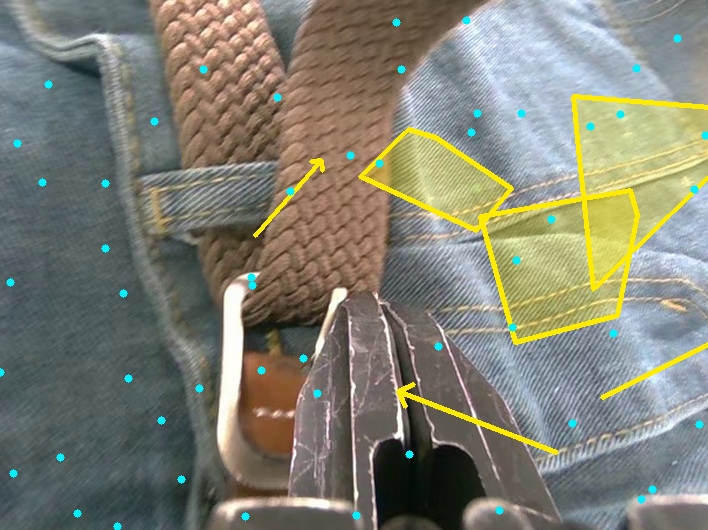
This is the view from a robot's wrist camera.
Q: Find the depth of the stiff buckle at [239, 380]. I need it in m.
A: 0.087 m
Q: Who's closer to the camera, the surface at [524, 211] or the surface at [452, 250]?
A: the surface at [452, 250]
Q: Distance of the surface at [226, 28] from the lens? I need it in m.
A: 0.116 m
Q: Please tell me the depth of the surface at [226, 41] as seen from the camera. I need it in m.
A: 0.115 m
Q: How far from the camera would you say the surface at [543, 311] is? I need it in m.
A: 0.127 m
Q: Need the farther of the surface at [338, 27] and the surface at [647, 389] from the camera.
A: the surface at [647, 389]
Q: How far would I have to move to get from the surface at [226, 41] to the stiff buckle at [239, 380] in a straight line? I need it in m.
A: 0.084 m
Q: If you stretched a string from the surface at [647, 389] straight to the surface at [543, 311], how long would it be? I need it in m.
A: 0.035 m
